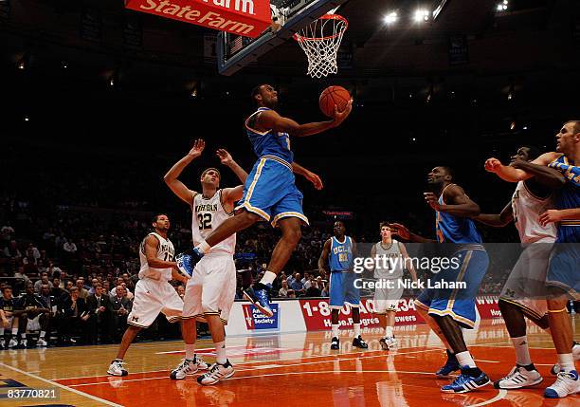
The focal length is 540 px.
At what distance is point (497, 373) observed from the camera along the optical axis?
222 inches

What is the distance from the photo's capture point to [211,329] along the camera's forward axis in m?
5.50

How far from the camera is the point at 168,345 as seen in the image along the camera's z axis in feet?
36.3

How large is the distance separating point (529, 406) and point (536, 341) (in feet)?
19.8

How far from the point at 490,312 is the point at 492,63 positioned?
1212cm

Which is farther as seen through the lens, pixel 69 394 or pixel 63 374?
pixel 63 374

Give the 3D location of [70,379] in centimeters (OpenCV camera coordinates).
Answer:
(-236, 190, 584)

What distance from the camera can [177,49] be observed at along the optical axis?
2264 cm

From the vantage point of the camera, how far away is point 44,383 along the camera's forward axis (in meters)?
5.50

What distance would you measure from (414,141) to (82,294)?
70.6 ft

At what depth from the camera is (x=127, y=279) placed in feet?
46.0

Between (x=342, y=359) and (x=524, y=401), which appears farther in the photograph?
(x=342, y=359)

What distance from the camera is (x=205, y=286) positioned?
5.57m

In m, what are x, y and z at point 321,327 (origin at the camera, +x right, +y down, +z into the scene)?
(0.89, 3.47, 15.16)

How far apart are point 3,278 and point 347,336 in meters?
8.34

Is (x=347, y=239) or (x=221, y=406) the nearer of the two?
(x=221, y=406)

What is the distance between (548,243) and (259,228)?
21.4 m

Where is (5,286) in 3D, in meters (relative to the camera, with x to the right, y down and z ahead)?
(-6.11, 1.79, 11.63)

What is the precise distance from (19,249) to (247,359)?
509 inches

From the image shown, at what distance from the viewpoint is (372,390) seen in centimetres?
462

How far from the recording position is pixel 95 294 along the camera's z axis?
12.5 meters

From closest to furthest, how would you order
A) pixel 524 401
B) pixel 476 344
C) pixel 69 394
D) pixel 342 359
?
pixel 524 401 → pixel 69 394 → pixel 342 359 → pixel 476 344

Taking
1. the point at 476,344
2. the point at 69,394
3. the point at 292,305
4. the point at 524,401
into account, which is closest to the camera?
the point at 524,401
